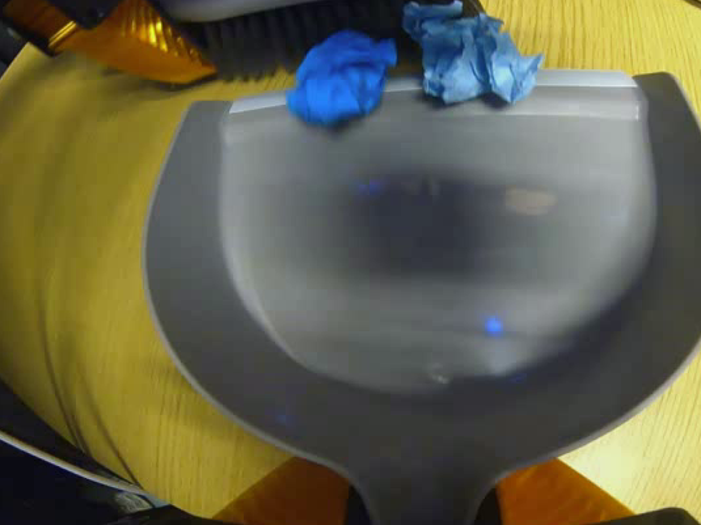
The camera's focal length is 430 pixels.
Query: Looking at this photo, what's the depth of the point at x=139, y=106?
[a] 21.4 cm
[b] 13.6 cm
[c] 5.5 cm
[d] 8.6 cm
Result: [a]
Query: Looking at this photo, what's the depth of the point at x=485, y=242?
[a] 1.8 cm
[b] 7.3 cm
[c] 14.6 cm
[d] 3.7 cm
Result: [c]
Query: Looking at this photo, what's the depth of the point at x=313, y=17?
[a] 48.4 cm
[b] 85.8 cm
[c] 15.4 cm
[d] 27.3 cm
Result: [c]
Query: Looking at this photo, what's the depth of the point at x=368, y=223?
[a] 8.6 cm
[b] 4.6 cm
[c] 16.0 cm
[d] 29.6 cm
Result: [c]
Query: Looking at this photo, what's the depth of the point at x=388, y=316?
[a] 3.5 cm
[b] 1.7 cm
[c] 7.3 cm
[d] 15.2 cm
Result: [d]
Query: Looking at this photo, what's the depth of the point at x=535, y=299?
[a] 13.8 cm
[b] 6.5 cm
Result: [a]
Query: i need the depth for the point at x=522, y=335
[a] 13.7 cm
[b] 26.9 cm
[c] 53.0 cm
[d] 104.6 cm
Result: [a]
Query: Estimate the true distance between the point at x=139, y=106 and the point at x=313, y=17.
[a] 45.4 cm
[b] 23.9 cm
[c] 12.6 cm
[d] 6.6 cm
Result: [c]
